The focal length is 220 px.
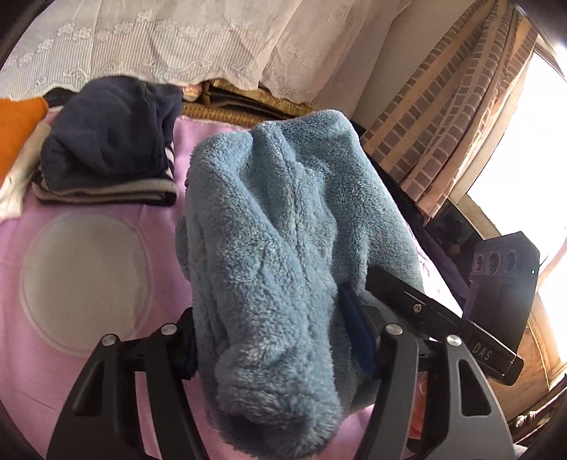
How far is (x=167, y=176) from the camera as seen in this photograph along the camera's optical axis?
23.1 centimetres

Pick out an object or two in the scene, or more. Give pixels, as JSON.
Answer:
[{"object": "pink bedspread", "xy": [89, 248]}]

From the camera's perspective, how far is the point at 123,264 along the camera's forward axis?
0.527 ft

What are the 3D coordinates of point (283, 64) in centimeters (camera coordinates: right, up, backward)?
(0.8, 46.1, -46.5)

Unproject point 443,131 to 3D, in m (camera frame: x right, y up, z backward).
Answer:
(0.460, 0.286, -0.435)

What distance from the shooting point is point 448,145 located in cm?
41.6

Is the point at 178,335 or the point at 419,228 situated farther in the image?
the point at 419,228

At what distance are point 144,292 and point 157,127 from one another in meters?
0.176

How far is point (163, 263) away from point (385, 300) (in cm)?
18.8

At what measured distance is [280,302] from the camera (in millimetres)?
67

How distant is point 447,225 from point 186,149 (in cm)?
82.5

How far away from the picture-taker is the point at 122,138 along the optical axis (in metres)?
0.167

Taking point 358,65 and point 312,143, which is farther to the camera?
point 358,65

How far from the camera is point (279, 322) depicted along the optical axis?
63mm

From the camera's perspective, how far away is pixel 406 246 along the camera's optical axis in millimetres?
117

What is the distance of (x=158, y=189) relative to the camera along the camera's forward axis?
0.224 m

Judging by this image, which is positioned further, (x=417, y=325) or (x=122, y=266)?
(x=122, y=266)

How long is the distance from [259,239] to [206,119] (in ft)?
1.825
